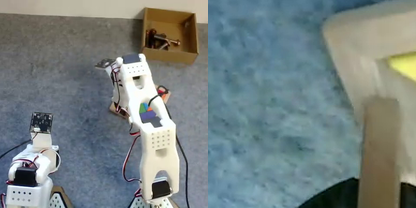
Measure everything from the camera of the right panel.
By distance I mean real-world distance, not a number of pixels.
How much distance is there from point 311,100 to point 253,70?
17 millimetres

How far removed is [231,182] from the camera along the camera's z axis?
0.529 ft

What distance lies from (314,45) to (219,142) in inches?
1.91

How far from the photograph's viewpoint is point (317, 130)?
137mm

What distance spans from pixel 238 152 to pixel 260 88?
2.7 cm

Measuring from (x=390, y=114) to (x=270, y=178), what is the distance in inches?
2.20

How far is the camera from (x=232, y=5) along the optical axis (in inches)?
4.80

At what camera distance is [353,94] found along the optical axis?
0.384ft

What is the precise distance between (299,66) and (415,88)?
0.101 feet

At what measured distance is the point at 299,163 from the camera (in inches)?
5.78

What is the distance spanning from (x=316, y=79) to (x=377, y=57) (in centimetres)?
2.5

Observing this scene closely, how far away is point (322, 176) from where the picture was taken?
0.147m

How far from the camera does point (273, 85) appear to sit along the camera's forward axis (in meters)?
0.132

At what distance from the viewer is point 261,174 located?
0.155 meters

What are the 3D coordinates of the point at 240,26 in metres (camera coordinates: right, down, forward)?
(-0.017, -0.019, 0.125)

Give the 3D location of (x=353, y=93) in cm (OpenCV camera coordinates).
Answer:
(1.0, -0.2, 11.7)

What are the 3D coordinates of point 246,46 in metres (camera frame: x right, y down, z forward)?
(-0.016, -0.014, 0.128)

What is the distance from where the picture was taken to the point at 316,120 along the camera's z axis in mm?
135
